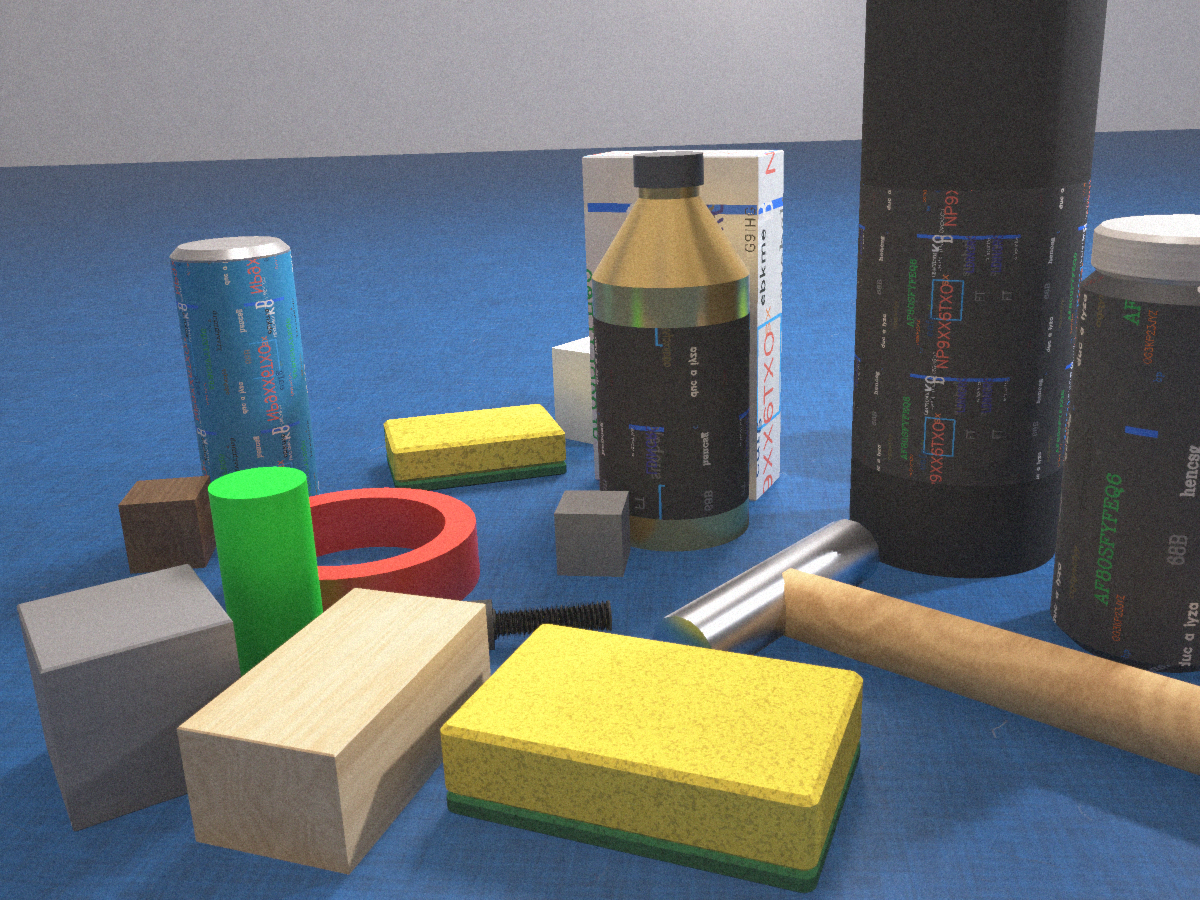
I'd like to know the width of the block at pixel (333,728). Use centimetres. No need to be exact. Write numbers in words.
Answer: six centimetres
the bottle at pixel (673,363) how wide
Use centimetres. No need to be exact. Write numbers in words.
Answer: seven centimetres
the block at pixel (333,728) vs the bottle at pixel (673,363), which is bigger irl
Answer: the bottle
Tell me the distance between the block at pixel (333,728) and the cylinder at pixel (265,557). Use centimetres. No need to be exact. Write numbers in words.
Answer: nine centimetres
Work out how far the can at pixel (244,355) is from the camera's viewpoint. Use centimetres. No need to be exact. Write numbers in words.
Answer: fifty-one centimetres
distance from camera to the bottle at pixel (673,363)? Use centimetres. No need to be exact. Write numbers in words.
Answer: forty-eight centimetres
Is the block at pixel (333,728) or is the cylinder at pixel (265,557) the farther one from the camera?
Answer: the cylinder
